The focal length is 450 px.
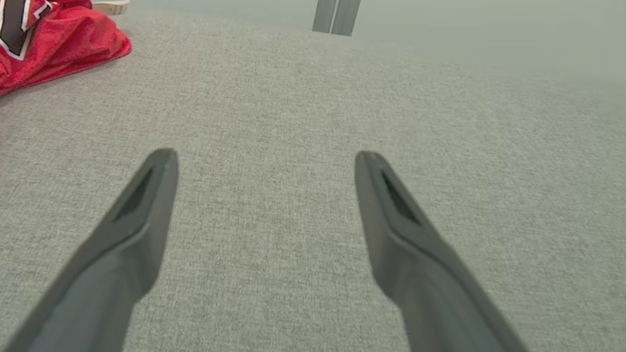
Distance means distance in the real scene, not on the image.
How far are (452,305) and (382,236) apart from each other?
0.062ft

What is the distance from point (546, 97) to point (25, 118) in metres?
0.427

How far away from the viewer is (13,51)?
259 mm

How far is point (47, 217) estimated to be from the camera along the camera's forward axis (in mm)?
206

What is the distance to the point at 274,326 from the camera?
0.645 ft

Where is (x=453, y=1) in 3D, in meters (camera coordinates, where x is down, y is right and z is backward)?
(-0.308, 0.246, -0.791)

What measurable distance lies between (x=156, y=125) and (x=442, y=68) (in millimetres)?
288

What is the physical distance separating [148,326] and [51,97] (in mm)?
183

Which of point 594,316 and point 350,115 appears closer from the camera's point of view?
point 594,316

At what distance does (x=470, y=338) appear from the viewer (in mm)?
69

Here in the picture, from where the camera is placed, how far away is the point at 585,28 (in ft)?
2.784

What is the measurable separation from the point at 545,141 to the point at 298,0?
536 mm

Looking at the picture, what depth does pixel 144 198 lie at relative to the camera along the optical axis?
0.083 metres

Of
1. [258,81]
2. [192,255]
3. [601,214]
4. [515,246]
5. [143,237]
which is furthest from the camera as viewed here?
[258,81]

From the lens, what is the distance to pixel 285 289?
0.689ft

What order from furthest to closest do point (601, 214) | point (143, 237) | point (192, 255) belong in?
point (601, 214) > point (192, 255) > point (143, 237)

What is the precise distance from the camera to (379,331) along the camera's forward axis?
207mm

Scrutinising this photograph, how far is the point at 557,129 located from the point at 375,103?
14.7 centimetres

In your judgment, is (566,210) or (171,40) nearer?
(566,210)

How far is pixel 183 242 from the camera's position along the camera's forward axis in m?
0.214

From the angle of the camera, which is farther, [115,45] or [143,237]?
[115,45]

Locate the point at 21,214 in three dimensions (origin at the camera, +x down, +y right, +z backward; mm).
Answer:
(20, -145, -204)

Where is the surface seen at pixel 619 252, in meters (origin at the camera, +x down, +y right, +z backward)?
(0.043, 0.173, -0.275)
